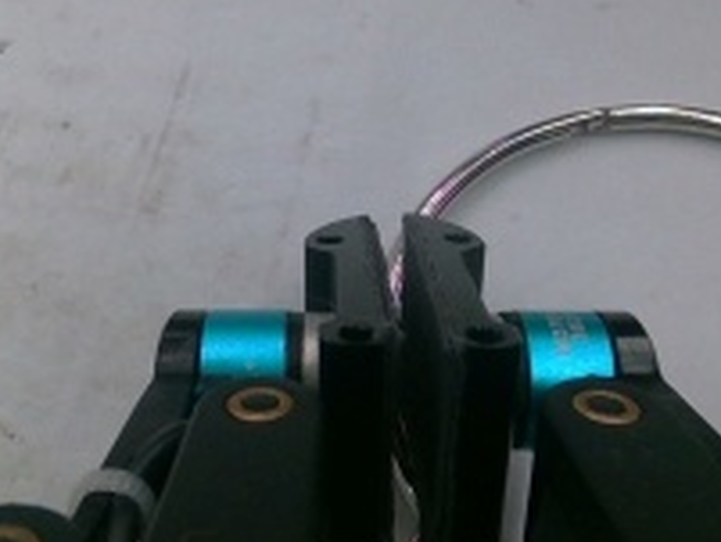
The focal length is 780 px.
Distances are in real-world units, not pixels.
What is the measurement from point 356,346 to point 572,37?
0.274 feet

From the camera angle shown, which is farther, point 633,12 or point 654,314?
point 633,12

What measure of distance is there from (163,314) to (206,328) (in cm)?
3.3

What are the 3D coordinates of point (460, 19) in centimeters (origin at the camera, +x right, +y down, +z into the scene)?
(1.7, -4.4, 13.6)

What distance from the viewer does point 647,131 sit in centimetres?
12.8

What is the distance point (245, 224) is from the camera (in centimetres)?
11.9

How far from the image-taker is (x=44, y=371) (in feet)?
0.357

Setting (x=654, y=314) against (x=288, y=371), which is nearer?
(x=288, y=371)

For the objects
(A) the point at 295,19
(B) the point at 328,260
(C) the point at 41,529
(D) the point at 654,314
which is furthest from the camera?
(A) the point at 295,19

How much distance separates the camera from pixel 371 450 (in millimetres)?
80

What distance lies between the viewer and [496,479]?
0.262 ft

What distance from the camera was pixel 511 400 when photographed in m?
0.077

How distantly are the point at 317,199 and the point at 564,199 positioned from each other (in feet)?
0.125

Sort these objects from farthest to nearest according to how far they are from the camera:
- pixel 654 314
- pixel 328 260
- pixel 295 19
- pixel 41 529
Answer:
pixel 295 19, pixel 654 314, pixel 328 260, pixel 41 529

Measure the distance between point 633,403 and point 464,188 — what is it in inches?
2.23

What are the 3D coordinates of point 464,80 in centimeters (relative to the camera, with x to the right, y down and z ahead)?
(1.7, -3.2, 13.1)

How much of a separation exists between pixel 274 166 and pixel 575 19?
2.33 inches

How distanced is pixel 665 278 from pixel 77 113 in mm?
96

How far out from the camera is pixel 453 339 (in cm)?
7.8

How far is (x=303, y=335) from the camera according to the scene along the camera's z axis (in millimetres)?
81

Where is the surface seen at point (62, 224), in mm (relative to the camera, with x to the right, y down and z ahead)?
(-46, -7, 118)

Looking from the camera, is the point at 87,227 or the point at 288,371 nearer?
the point at 288,371

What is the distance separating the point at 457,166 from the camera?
12.4 cm
